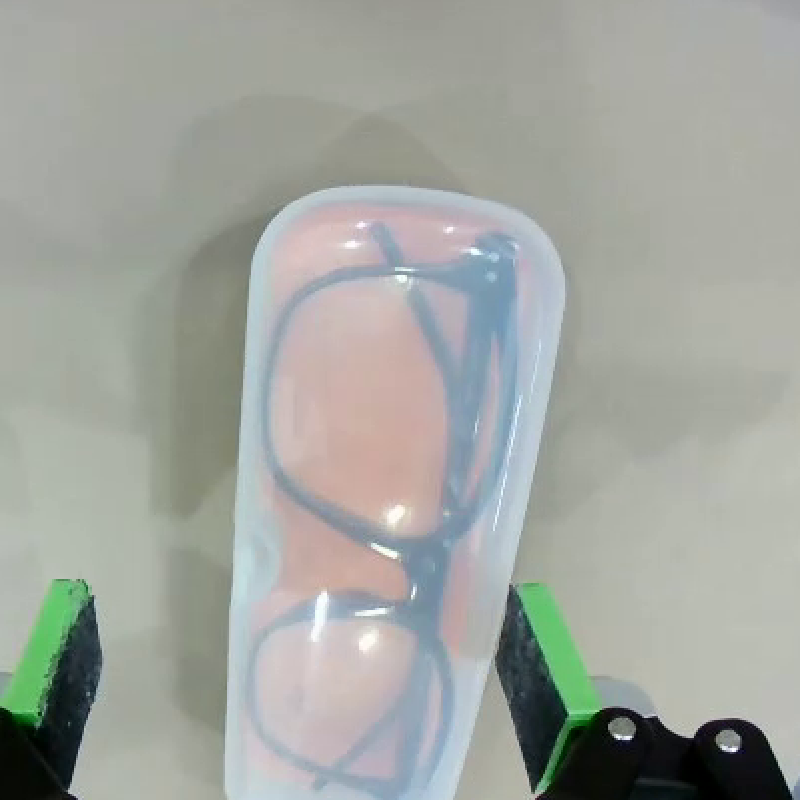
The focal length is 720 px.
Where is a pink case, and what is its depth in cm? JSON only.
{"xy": [380, 425], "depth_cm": 15.7}
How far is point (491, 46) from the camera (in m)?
0.141
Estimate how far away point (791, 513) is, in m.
0.177
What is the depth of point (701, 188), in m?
0.150
